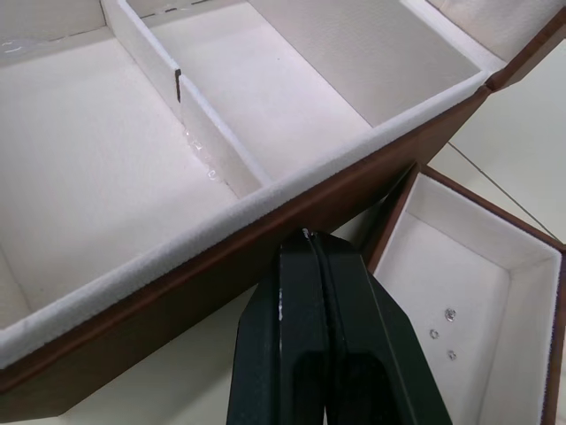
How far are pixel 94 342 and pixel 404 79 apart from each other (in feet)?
0.50

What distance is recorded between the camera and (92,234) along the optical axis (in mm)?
132

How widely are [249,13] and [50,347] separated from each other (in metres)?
0.20

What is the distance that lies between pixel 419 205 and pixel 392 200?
0.72 inches

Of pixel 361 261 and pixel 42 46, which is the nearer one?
pixel 361 261

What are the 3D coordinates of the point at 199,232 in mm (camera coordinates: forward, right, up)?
(72, -17, -4)

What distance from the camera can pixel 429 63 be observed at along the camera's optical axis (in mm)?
142

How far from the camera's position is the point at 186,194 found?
0.15 m

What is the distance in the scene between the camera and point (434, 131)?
12.5 centimetres

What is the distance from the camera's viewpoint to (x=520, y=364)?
0.400ft

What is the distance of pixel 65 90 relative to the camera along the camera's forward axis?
0.16 meters

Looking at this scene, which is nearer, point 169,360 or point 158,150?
point 169,360

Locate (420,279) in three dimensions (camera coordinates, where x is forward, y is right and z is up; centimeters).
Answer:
(14.0, 5.6, -2.7)

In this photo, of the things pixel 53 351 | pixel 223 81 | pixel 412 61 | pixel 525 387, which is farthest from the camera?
pixel 223 81

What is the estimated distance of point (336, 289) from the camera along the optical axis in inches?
2.61

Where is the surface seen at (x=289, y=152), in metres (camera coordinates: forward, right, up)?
(0.164, 0.003, 0.028)

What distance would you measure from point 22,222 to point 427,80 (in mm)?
171

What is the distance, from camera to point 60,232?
130mm

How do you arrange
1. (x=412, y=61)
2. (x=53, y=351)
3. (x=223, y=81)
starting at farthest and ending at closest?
(x=223, y=81) → (x=412, y=61) → (x=53, y=351)

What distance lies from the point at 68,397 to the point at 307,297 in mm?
74

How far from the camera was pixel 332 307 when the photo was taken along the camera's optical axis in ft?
0.20

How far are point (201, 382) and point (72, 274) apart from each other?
0.199ft
